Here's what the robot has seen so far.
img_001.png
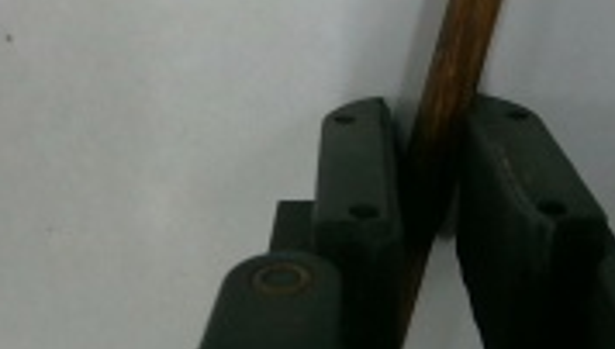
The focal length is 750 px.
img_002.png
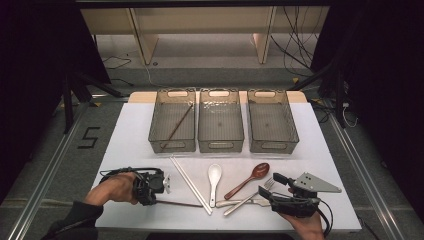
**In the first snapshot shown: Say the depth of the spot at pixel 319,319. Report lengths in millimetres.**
62 millimeters or so.

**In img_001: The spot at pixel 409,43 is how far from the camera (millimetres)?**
That's 102 millimeters.

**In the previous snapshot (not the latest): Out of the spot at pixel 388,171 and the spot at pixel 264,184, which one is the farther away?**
The spot at pixel 264,184 is more distant.

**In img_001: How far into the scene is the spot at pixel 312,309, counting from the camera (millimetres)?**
The camera is 63 millimeters from the spot at pixel 312,309.

